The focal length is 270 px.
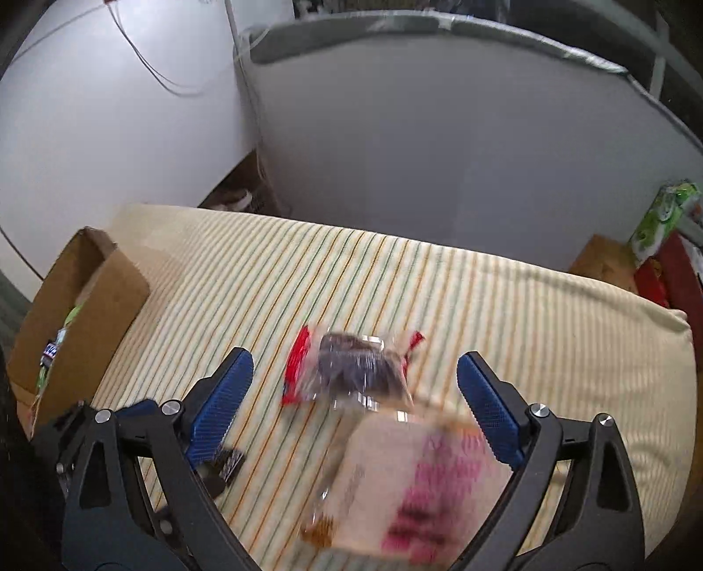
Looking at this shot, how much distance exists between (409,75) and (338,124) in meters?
0.204

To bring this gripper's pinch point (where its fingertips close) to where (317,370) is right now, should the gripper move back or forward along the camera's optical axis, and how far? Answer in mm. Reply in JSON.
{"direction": "forward", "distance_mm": 28}

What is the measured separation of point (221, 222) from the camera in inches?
10.07

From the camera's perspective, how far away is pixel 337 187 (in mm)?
712

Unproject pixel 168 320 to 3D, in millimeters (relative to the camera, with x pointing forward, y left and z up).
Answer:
(192, 159, -36)

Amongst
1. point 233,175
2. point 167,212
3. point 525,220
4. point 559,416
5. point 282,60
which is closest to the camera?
point 559,416

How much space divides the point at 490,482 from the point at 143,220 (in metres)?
0.450

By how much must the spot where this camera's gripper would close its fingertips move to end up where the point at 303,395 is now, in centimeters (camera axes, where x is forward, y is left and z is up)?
(2.0, 3.0, -3.3)

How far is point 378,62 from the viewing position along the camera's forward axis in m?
0.404

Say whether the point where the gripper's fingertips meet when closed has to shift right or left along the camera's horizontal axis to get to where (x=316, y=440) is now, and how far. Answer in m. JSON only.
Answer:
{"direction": "left", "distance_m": 0.022}

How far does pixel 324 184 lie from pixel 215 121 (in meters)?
0.344

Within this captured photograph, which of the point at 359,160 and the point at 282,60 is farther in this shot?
the point at 359,160

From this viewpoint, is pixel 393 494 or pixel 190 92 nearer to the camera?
pixel 393 494

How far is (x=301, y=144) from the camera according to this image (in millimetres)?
624

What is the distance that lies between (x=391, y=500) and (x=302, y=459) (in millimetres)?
63

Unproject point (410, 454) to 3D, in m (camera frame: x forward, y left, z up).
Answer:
(0.098, -0.025, -0.077)

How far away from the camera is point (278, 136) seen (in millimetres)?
620

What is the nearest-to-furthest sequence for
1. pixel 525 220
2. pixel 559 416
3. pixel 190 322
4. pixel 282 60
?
pixel 559 416, pixel 190 322, pixel 282 60, pixel 525 220

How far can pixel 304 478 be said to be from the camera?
0.122m

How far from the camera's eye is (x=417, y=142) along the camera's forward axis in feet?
1.748

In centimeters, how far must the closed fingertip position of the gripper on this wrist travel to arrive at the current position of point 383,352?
2.5

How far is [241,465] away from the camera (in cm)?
12.6

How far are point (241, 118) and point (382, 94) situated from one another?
0.349 metres

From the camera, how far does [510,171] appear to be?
0.500m

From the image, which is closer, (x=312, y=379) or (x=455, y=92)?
(x=312, y=379)

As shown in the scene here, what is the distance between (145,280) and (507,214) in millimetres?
726

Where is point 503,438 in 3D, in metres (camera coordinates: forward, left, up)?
(0.065, -0.048, -0.051)
